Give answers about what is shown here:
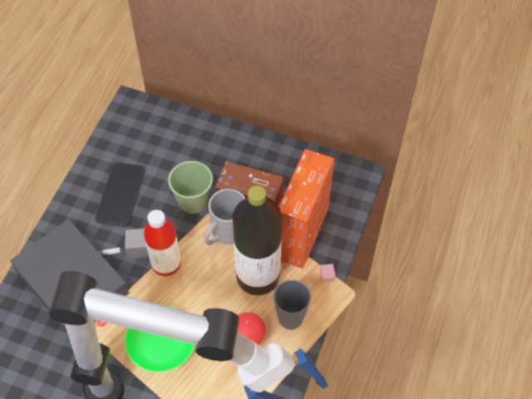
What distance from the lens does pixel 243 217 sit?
4.629 feet

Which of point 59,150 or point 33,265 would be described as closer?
point 33,265

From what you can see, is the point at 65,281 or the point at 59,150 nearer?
the point at 65,281

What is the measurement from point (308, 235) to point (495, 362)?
1.066 metres

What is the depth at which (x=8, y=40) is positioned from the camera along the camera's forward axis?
3014 millimetres

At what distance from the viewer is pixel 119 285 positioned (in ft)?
5.166

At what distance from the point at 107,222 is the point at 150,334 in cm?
26.8

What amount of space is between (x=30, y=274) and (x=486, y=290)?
4.749 ft

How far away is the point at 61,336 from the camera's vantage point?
61.99 inches

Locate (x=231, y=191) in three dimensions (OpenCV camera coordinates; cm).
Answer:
(-6.9, -1.6, 163.9)

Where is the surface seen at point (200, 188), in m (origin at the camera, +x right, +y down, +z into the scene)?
(-0.139, -0.024, 1.740)

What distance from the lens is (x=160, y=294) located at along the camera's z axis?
162.0 centimetres

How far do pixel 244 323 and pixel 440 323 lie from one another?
1.075 meters

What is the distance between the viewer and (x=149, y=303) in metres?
1.158

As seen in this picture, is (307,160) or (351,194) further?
(351,194)

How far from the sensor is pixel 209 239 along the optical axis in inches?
63.87

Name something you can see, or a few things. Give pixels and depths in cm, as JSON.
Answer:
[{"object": "phone", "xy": [120, 194], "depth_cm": 173.3}, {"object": "block", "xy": [327, 273], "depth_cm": 162.3}]

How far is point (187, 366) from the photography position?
5.062 ft
